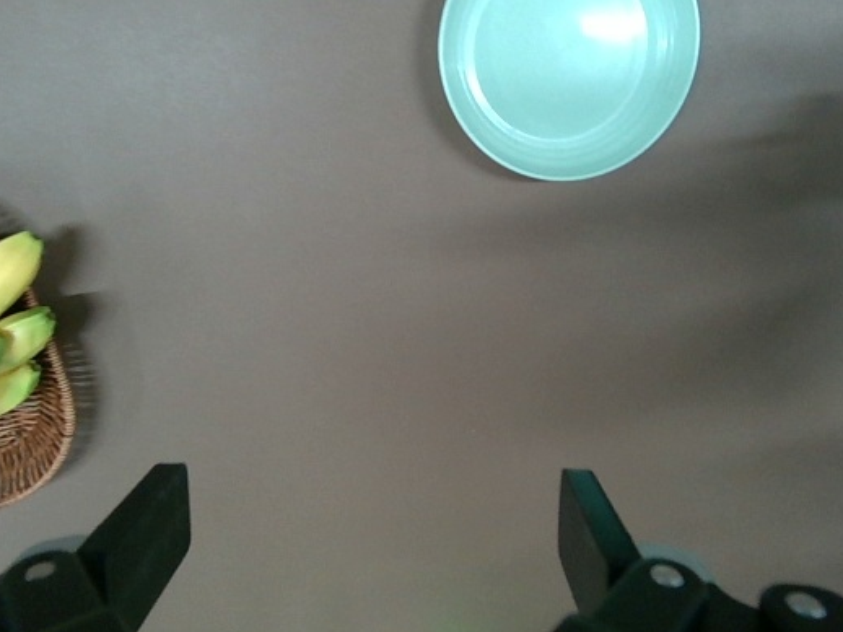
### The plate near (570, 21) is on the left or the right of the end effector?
Right

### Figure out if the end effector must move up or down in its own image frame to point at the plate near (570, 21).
Up

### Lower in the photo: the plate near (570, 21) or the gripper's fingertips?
The gripper's fingertips

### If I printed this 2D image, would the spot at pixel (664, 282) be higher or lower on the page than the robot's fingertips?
Higher

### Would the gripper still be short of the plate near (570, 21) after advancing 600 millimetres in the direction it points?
No

